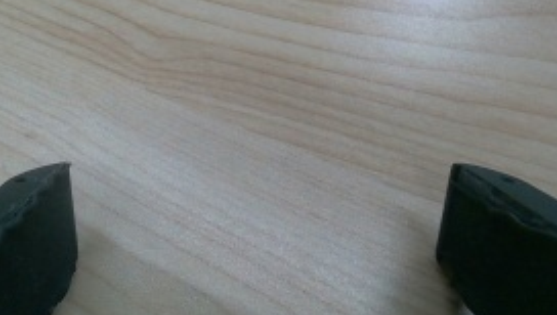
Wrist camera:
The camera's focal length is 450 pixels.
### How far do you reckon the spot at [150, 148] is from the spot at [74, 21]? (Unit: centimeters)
5.2 cm

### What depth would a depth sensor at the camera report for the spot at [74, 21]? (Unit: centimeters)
12.8 cm

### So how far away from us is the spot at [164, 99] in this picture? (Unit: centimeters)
11.8 cm

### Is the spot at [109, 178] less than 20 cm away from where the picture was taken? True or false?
true

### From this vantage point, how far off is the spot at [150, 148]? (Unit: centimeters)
11.0 cm

